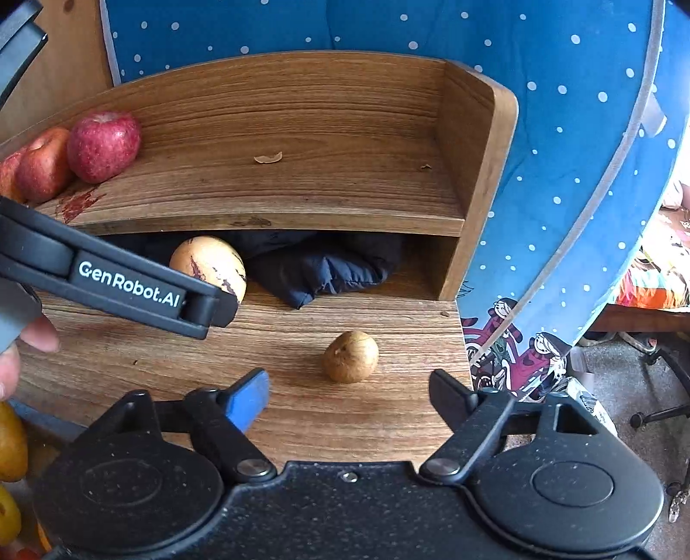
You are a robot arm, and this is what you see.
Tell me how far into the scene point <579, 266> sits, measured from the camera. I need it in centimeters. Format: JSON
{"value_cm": 23.9}
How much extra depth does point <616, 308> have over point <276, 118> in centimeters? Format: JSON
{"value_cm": 49.5}
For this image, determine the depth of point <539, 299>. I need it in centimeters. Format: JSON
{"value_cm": 30.0}
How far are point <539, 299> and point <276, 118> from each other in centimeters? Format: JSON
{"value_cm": 30.4}
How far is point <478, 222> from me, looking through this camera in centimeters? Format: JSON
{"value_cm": 16.0}
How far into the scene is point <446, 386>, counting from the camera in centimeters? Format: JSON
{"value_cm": 11.4}
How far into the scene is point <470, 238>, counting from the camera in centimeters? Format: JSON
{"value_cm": 16.8}
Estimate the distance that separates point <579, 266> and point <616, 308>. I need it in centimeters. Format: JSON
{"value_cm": 74.4}
